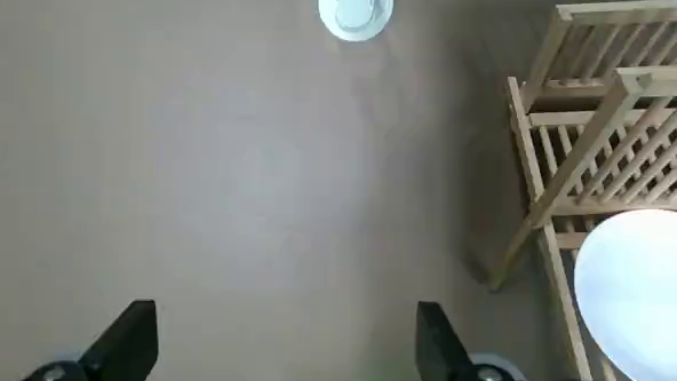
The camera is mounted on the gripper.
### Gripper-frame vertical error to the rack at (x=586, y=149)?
Move 4 centimeters up.

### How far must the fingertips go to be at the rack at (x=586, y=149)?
About 32 centimeters straight-line.

